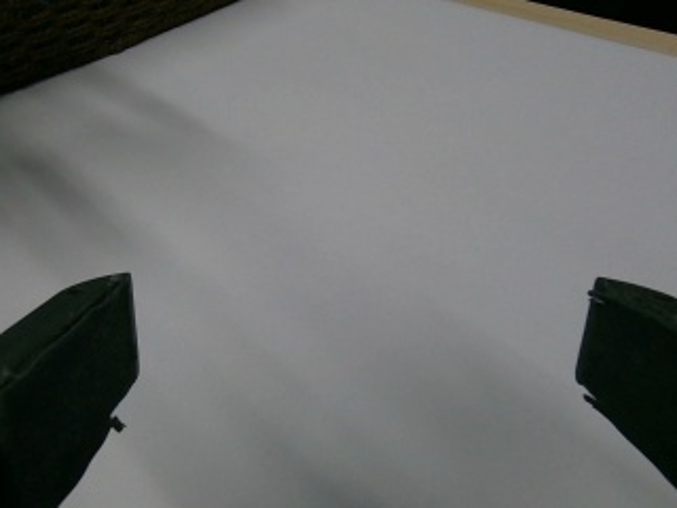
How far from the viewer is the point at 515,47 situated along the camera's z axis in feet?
1.172

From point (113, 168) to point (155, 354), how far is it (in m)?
0.138

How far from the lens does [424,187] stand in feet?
0.835

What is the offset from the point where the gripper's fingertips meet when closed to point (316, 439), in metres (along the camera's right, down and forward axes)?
(-0.010, 0.060, 0.053)

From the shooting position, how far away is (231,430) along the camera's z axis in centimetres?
16.7

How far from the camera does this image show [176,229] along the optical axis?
235mm

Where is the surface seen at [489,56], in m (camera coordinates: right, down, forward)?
(0.113, -0.148, 0.350)

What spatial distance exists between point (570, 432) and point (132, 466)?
0.156 meters

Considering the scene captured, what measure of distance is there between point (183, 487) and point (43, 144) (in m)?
0.245

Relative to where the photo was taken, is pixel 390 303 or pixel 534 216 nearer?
pixel 390 303

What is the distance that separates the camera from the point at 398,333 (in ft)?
0.638

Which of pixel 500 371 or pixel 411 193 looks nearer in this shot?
pixel 500 371

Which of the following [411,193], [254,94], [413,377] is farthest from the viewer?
[254,94]

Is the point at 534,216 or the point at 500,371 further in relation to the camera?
the point at 534,216

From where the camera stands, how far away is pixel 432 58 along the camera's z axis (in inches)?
13.70

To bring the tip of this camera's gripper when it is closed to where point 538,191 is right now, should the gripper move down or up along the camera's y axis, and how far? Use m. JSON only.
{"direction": "up", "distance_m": 0.040}

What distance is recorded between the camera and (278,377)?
18.1 cm

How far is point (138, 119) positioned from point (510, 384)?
275 millimetres

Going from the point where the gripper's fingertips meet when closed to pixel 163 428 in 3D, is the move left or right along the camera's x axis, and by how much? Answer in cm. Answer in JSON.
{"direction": "left", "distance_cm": 6.7}

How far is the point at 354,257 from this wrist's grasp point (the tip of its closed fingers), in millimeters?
109

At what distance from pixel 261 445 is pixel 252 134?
0.631 ft

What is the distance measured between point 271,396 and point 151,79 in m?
0.274

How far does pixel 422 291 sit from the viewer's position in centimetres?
20.8

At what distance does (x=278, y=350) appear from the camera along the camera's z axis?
189 millimetres

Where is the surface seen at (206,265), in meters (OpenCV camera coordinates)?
(-0.064, 0.006, 0.219)

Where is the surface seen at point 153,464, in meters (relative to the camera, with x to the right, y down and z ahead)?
(-0.066, 0.075, 0.159)

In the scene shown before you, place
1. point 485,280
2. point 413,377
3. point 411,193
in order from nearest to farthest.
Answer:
point 413,377 < point 485,280 < point 411,193
